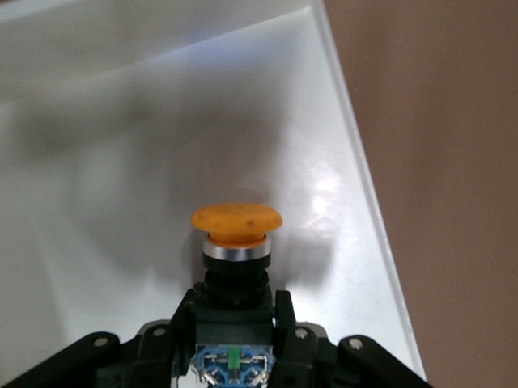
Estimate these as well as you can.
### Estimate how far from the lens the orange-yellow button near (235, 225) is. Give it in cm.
About 13.8 centimetres.

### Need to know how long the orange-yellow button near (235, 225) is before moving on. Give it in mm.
About 40 millimetres.

